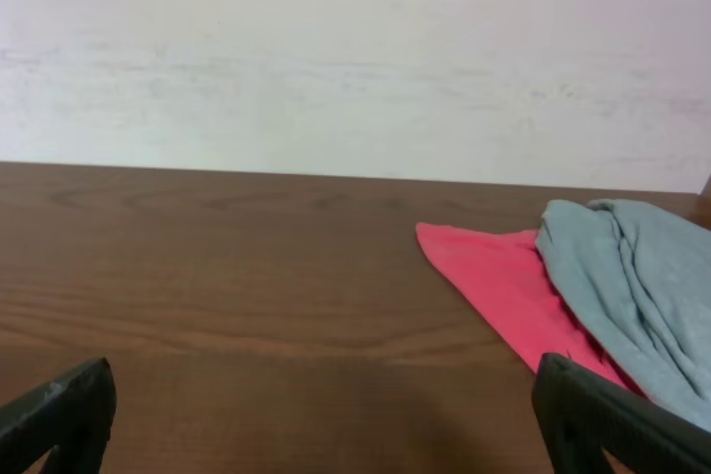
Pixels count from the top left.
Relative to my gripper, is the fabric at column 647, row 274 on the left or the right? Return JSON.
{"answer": "right"}
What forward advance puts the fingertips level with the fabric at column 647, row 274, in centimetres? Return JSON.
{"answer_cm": 26}
